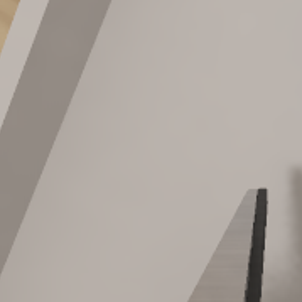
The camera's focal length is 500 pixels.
### How far into the scene is the spot at pixel (38, 299), counting from the camera?
(A) 38.2 cm
(B) 77.0 cm
(C) 18.9 cm
(C) 18.9 cm

### Estimate the real-world distance between the spot at pixel (38, 299) and the spot at pixel (110, 183).
(A) 5.1 cm
(B) 2.3 cm
(A) 5.1 cm

### dist the spot at pixel (284, 242) to the spot at pixel (9, 217)?
(A) 31.1 cm
(B) 16.4 cm
(C) 8.7 cm
(D) 4.6 cm
(C) 8.7 cm

### What's the camera's distance to the spot at pixel (292, 90)?
(A) 8.2 cm
(B) 5.0 cm
(C) 13.5 cm
(C) 13.5 cm

### what is distance of the spot at pixel (284, 242) to the camera
(A) 14.5 cm
(B) 20.3 cm
(C) 28.4 cm
(A) 14.5 cm

### depth from camera for the spot at pixel (110, 183)
(A) 16.8 cm
(B) 28.1 cm
(C) 10.0 cm
(A) 16.8 cm

### Give me the depth of the spot at pixel (9, 217).
(A) 9.4 cm
(B) 17.8 cm
(B) 17.8 cm

